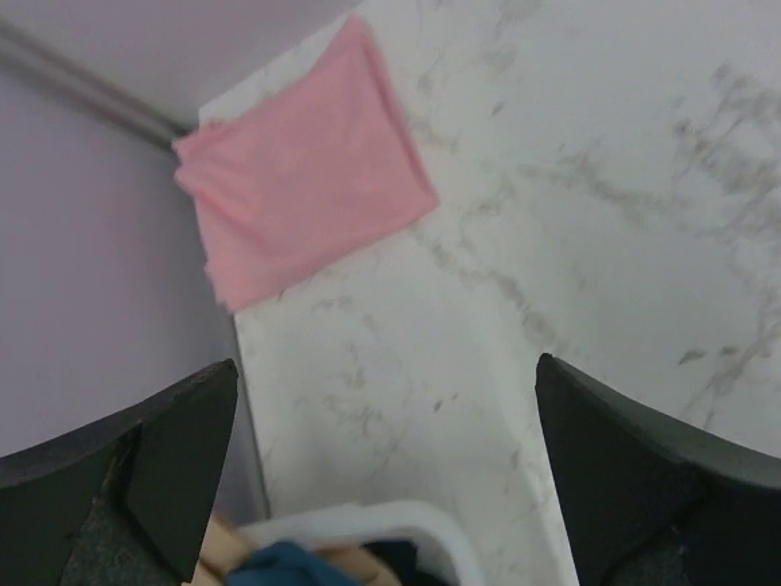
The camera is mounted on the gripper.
toward the white bin @ (369, 519), the camera-relative depth direction for the pale pink t-shirt @ (309, 178): closer
Side of the pale pink t-shirt @ (309, 178) the gripper is on (as seen in the image): right
The answer for where the white bin @ (369, 519) is vertically in the image relative to the pale pink t-shirt @ (309, 178) is down.
